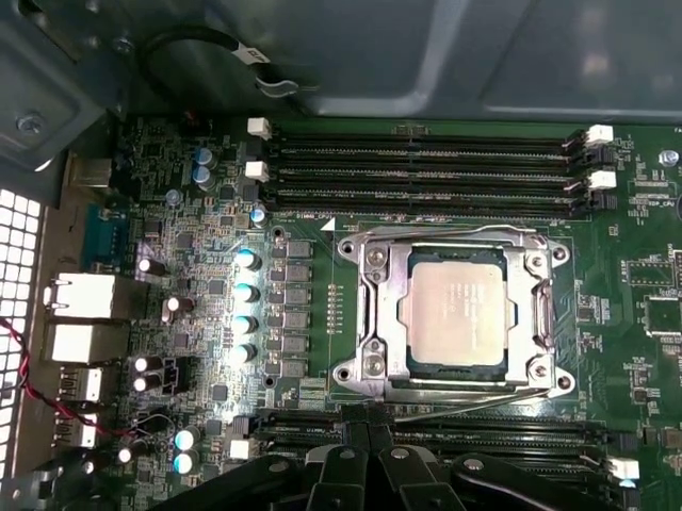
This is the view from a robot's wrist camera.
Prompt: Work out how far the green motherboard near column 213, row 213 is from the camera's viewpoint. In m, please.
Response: 0.195

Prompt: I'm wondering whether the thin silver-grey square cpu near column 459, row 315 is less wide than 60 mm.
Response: yep

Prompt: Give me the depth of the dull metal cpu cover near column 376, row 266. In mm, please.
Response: 183

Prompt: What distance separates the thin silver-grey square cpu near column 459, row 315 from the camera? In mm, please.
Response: 177

